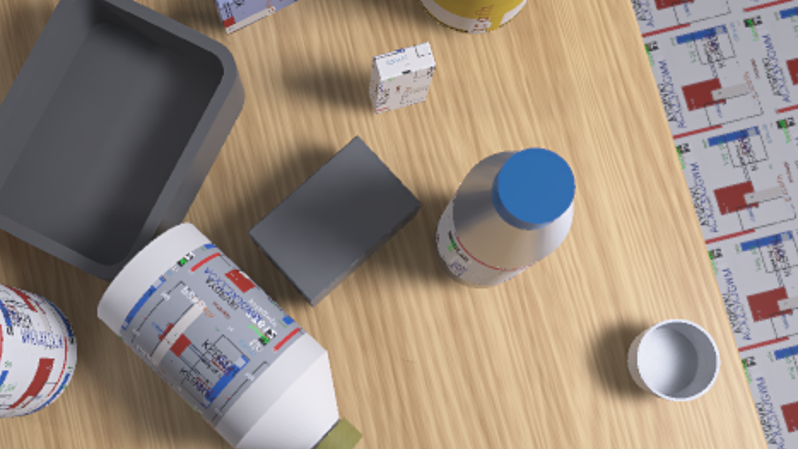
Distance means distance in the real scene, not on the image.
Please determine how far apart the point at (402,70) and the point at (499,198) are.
Approx. 11.3 cm.
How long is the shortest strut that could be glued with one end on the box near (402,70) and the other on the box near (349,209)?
Approx. 2.3 cm.
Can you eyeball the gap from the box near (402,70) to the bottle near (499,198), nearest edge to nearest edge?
Approx. 5.9 cm.
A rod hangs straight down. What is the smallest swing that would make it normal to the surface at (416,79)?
Approx. 89 deg.
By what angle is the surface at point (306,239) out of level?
Approx. 0 deg.
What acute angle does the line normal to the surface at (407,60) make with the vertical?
Approx. 1 deg.
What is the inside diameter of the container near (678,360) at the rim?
Approx. 3.9 cm.
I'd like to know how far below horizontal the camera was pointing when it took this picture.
Approx. 78 deg.
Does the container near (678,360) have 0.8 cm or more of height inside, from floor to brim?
Yes.
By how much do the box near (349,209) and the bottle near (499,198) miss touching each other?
Approx. 1.2 cm.
